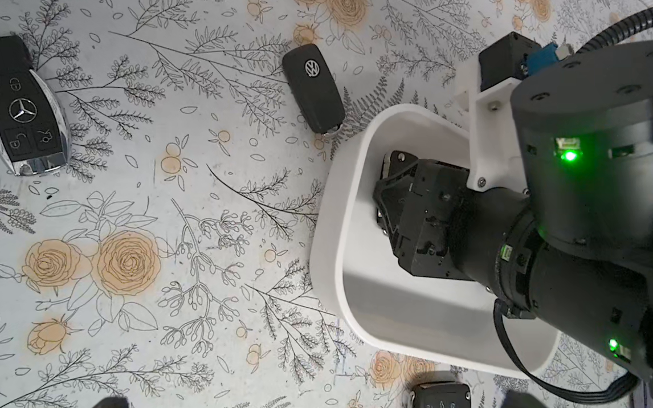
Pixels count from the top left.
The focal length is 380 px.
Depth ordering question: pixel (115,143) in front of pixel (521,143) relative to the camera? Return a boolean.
false
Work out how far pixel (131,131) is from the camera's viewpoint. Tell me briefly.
The depth is 9.7 inches.
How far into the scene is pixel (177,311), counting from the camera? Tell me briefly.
It's 10.1 inches away.
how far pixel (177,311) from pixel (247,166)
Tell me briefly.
Just about 4.2 inches.
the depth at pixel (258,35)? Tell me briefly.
Somewhere near 11.6 inches.
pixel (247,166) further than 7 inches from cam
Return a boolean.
true
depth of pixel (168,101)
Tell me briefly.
Its depth is about 10.2 inches.
